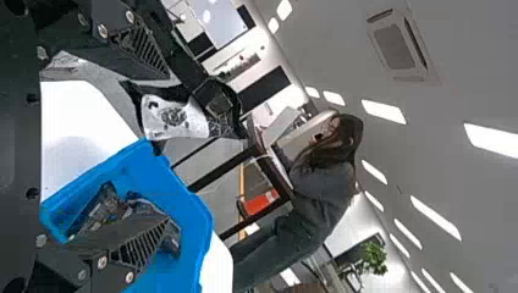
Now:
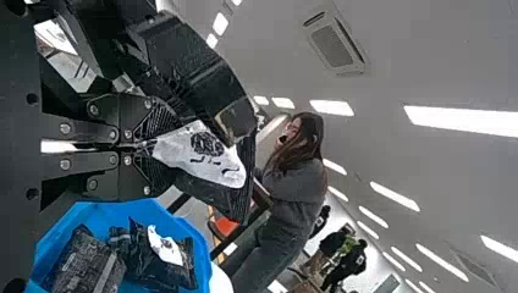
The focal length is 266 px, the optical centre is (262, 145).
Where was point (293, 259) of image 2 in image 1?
[306, 256]
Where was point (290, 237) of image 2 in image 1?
[307, 234]
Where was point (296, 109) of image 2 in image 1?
[346, 106]
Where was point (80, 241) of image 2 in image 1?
[105, 194]
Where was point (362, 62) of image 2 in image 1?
[425, 68]
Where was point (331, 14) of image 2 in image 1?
[400, 12]
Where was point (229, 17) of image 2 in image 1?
[293, 3]
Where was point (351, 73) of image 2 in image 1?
[410, 79]
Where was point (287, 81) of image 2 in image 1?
[342, 77]
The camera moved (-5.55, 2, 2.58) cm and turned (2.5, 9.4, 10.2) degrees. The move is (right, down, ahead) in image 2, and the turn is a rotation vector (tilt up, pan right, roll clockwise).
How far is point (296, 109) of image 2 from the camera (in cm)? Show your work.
Match in image 1: (346, 106)
Lens distortion: small
Corrected for the turn = (346, 106) rotated by (-2.5, -9.4, -10.2) degrees = (293, 109)
Parallax in x = 293 - 296 = -3 px, too small to triangulate
Estimated depth ~ 584.5 cm
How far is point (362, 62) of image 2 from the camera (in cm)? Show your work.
Match in image 1: (425, 68)
Lens distortion: small
Corrected for the turn = (425, 68) rotated by (-2.5, -9.4, -10.2) degrees = (355, 64)
Parallax in x = 355 - 362 = -7 px, too small to triangulate
Estimated depth ~ 306.6 cm
